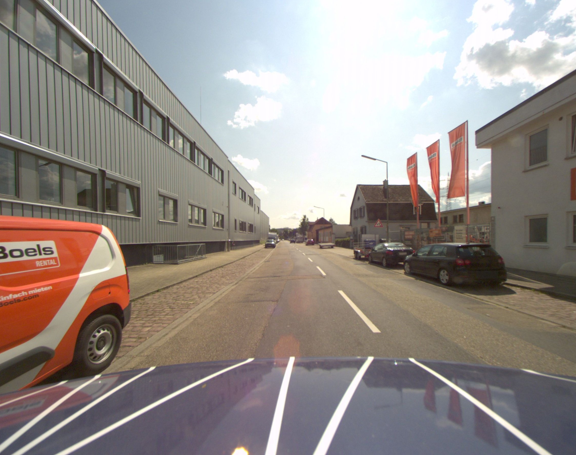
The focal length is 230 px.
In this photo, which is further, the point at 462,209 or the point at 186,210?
the point at 462,209

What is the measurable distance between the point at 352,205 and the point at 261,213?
23.7m

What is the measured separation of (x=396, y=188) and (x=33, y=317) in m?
40.9

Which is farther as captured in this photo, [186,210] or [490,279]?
[186,210]

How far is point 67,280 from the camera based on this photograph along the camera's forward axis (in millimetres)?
2524

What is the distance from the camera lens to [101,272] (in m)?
2.98

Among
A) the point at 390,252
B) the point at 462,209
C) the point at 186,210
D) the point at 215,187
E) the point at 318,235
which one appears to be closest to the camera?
the point at 390,252

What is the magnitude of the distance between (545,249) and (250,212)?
121 feet

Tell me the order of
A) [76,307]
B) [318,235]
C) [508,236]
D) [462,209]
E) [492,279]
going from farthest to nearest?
[318,235] → [462,209] → [508,236] → [492,279] → [76,307]

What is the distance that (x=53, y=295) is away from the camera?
2343 millimetres

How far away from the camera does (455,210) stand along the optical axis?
41.1m

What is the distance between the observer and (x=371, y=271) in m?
11.0

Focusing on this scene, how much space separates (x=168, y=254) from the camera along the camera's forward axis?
43.2ft

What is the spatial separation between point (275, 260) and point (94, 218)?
1170 centimetres

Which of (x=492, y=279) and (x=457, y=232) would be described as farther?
(x=457, y=232)

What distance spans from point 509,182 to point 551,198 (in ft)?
5.94

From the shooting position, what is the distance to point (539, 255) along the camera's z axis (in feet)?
26.3

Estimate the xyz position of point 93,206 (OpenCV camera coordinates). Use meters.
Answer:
(-7.80, -0.81, 9.59)

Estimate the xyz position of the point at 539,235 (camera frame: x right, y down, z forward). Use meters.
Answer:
(9.10, 0.32, 8.21)

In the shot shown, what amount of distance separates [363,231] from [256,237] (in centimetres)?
2375

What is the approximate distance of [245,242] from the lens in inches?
1473

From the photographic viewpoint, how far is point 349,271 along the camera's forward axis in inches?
418

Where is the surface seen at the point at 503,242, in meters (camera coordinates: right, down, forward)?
(9.03, 0.66, 9.51)
